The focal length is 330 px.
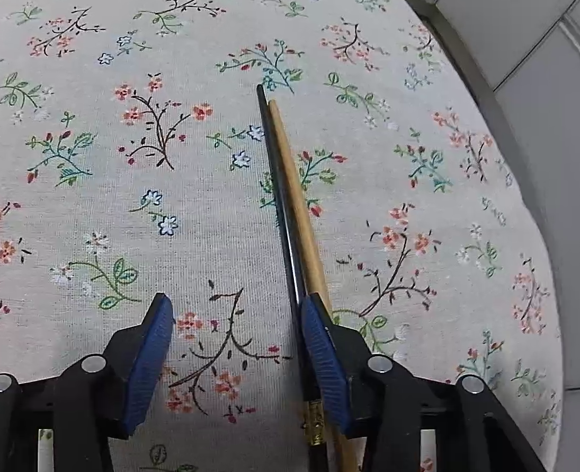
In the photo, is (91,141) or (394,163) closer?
(91,141)

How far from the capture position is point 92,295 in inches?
4.44

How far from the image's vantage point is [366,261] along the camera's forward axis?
5.96 inches

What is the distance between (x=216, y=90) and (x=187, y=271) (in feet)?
0.319

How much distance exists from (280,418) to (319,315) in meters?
0.050

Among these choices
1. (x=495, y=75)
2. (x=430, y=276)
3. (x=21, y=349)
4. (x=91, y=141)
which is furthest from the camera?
(x=495, y=75)

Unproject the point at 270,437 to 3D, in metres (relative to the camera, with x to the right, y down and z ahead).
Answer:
(-0.005, 0.082, 0.115)

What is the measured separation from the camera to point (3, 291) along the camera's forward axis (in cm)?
9.9

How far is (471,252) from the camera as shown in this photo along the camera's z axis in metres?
0.172

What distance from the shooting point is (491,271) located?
173mm

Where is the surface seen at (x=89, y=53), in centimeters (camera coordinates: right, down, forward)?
(-11.5, -10.9, 14.4)

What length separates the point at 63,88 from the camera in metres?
0.133

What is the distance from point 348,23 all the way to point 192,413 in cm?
26.8

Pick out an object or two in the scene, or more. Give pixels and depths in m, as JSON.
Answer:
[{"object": "wooden chopstick", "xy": [295, 189], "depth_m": 0.149}, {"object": "floral tablecloth", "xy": [80, 114], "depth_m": 0.133}]

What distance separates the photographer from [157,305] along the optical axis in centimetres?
10.3

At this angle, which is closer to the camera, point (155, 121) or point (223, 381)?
point (223, 381)

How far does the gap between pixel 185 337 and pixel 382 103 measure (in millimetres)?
174

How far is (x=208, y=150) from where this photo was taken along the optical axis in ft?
0.481
